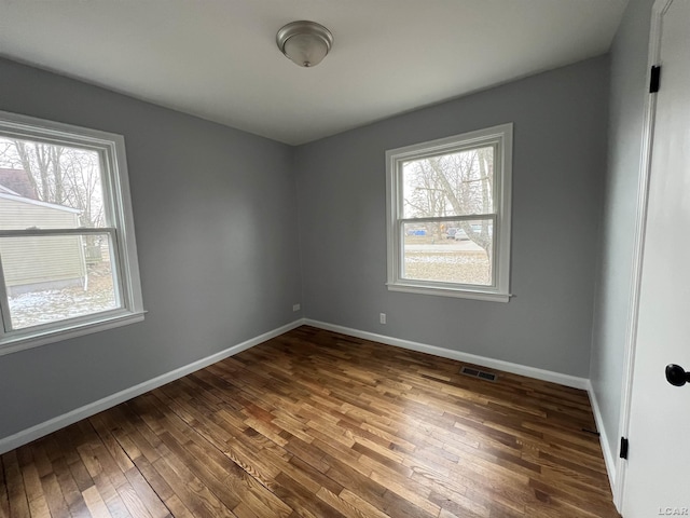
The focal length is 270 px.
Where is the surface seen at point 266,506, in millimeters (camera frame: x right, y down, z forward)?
(-400, 1267, 1378)

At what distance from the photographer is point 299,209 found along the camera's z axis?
391 centimetres

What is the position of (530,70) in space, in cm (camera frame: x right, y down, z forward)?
(147, -149, 213)

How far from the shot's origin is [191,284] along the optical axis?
278cm

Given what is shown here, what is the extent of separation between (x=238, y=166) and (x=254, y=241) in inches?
35.2

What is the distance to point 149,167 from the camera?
2.44 m

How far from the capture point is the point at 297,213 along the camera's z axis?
3.92 meters

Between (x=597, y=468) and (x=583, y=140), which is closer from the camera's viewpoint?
(x=597, y=468)

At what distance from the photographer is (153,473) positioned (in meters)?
1.60

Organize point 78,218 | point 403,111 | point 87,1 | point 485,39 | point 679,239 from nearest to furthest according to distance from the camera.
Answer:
point 679,239
point 87,1
point 485,39
point 78,218
point 403,111

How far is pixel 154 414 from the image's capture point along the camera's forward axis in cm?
214

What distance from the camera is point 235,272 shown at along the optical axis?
3.19m

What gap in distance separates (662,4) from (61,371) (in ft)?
12.9

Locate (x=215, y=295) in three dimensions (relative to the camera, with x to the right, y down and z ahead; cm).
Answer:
(-144, 40, 298)

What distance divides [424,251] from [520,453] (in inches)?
72.5

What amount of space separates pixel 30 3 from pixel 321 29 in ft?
4.84

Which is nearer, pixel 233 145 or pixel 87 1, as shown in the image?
pixel 87 1

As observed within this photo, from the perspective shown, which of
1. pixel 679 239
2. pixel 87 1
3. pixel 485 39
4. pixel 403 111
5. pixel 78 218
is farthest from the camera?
pixel 403 111

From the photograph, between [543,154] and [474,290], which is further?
[474,290]

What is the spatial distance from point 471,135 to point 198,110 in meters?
2.63

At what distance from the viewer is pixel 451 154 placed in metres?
2.70

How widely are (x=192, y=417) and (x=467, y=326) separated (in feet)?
8.40

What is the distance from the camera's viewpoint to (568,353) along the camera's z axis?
227cm
